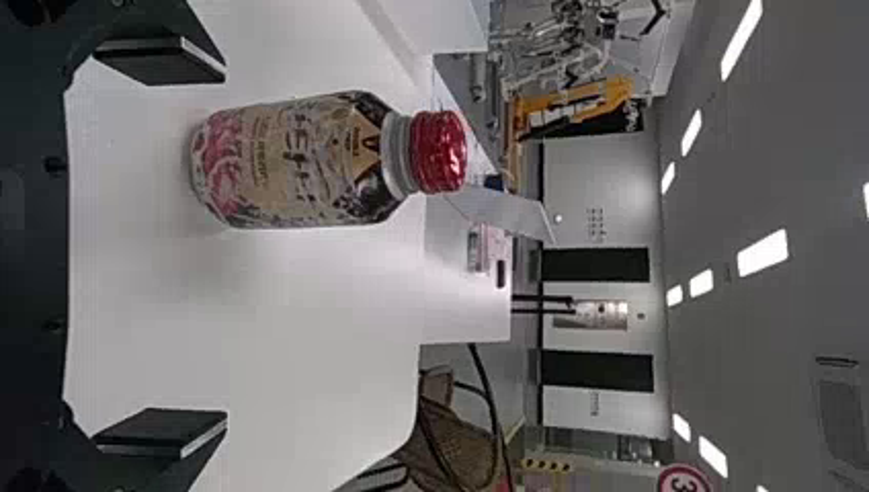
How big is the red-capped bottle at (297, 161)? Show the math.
Physical span: about 13.2 cm
Edges: (193, 166), (465, 153)
Span in pixels = sqrt((465 - 193)^2 + (166 - 153)^2) = 272 px
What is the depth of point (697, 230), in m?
6.42
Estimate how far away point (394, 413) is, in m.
0.47
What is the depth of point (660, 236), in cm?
827.5
